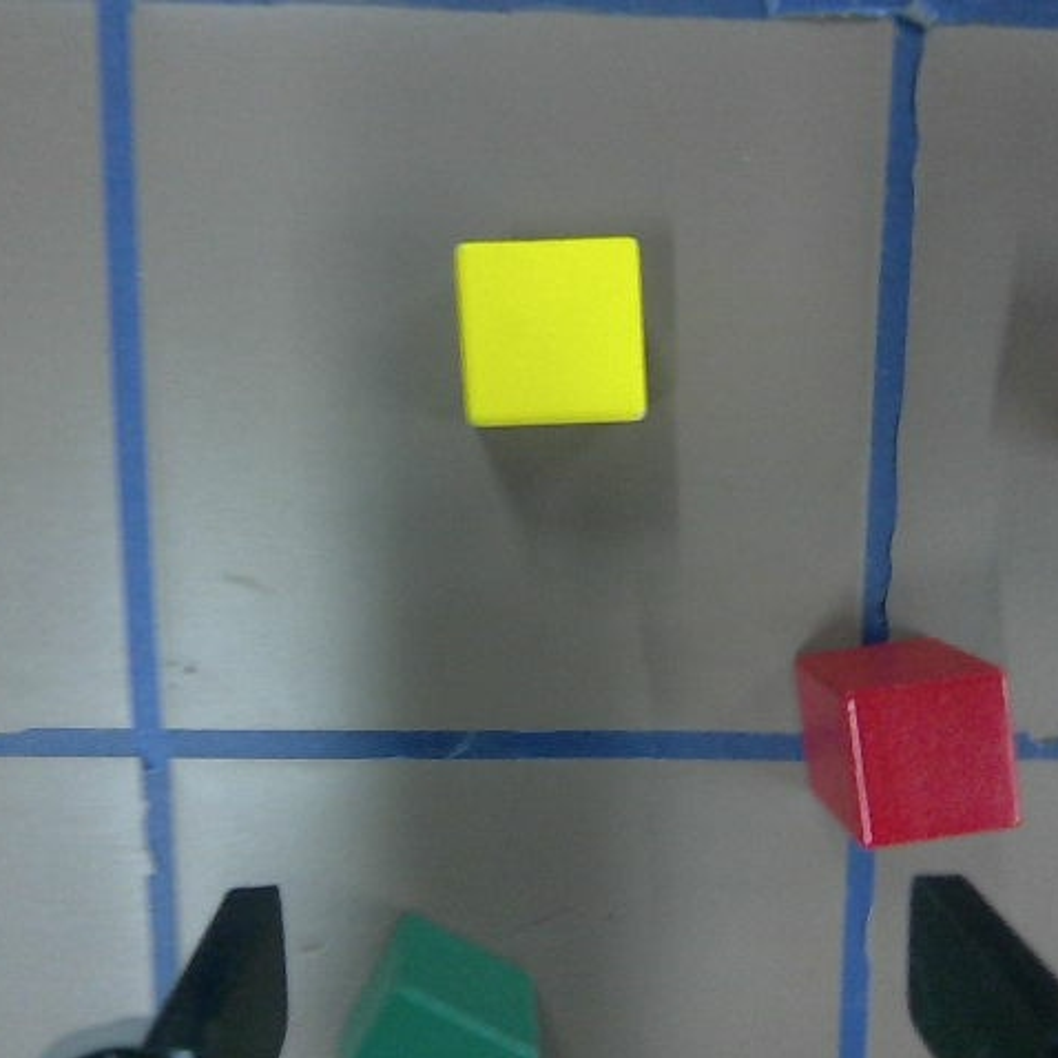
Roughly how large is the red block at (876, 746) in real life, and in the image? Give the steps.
Actual span: about 6.4 cm
Endpoints: (805, 756), (1009, 728)
Span in pixels = sqrt((1009 - 805)^2 + (756 - 728)^2) = 206 px
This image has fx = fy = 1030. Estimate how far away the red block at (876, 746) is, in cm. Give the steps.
Depth = focal length * actual span / span in pixels = 1030 * 6.4 / 206 = 32.0 cm
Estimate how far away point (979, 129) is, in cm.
32.2
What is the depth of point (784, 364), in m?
0.331
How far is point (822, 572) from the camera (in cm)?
34.0
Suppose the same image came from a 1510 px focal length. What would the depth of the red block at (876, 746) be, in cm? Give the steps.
Depth = focal length * actual span / span in pixels = 1510 * 6.4 / 206 = 46.9 cm
